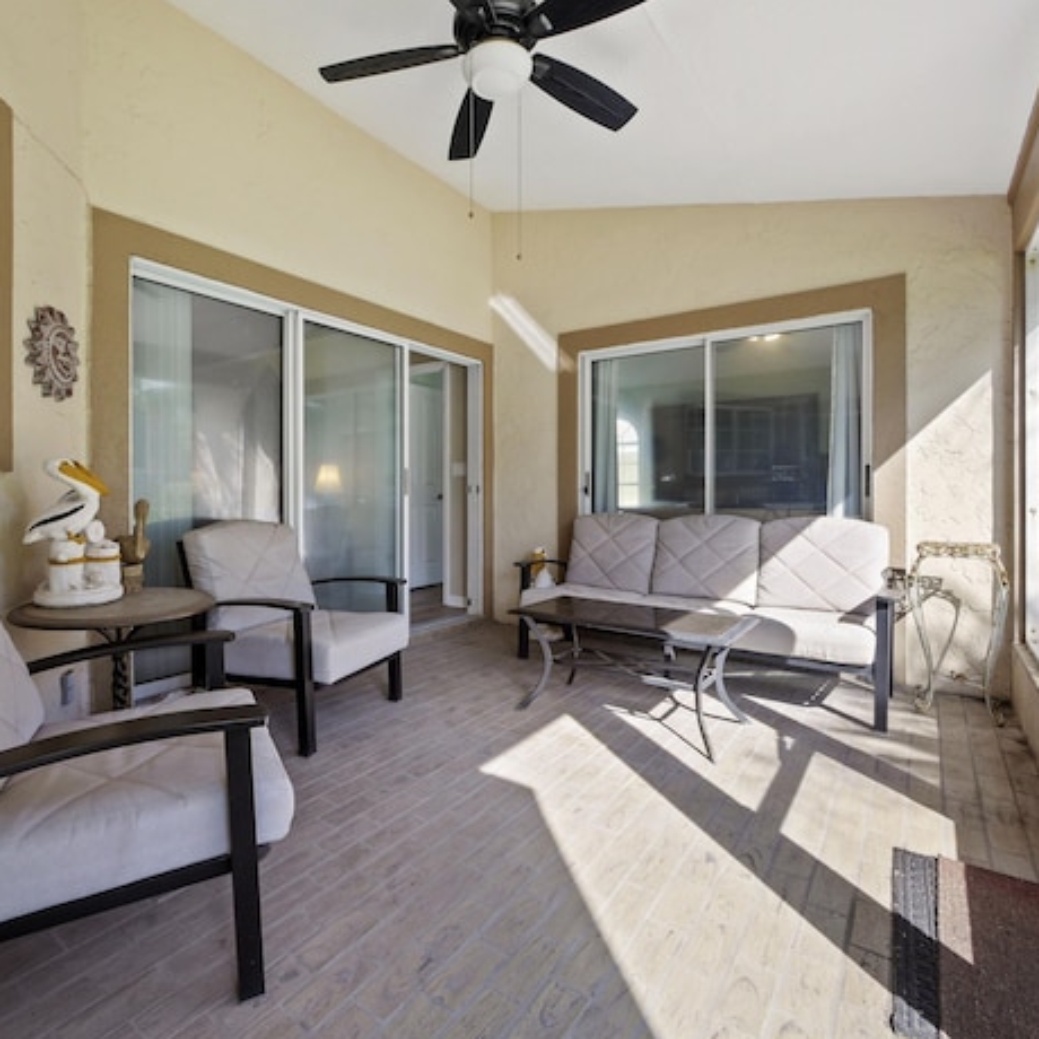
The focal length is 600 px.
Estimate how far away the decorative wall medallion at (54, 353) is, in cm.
243.8
